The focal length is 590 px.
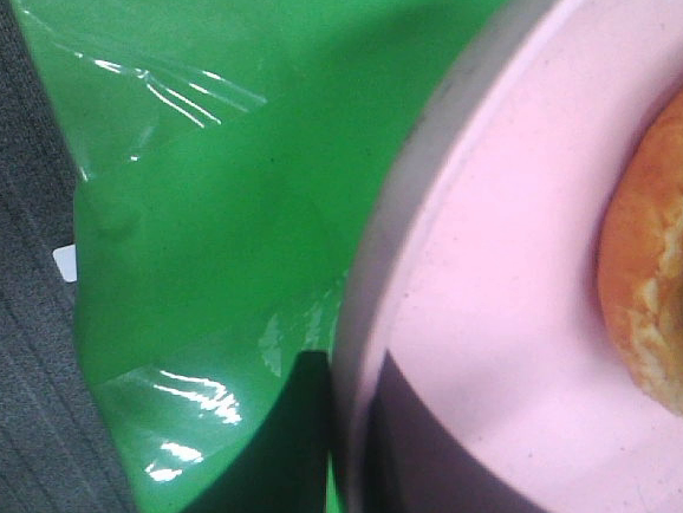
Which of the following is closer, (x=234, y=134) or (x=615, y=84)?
(x=615, y=84)

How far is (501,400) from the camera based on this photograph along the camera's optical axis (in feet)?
0.44

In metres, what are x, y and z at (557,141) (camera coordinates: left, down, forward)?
(-0.042, -0.023, 0.117)

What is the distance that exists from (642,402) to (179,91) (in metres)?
0.17

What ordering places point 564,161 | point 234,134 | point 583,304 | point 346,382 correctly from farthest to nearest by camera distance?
point 234,134
point 583,304
point 564,161
point 346,382

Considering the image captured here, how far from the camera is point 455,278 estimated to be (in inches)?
4.61

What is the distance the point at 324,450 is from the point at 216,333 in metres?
0.17

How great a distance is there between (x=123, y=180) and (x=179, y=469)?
0.13 metres

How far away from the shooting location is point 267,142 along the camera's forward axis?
0.744ft

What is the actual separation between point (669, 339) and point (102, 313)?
0.591ft

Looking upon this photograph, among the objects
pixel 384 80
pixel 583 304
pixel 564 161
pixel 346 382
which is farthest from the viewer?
pixel 384 80

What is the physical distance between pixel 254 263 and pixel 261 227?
0.051ft

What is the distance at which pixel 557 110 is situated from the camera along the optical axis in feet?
0.37

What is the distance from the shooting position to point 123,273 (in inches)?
8.46

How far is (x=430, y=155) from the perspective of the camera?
0.08 metres

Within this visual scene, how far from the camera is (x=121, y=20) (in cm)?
18.4

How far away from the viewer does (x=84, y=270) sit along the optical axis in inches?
8.18

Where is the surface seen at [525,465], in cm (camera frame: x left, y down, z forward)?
(-4.3, 4.9, 14.3)

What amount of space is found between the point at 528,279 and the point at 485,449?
40 mm

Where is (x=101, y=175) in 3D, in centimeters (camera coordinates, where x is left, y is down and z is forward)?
(8.1, -2.7, 19.8)

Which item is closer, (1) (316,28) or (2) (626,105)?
(2) (626,105)

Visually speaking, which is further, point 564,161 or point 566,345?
point 566,345

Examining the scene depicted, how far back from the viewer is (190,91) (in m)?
0.20
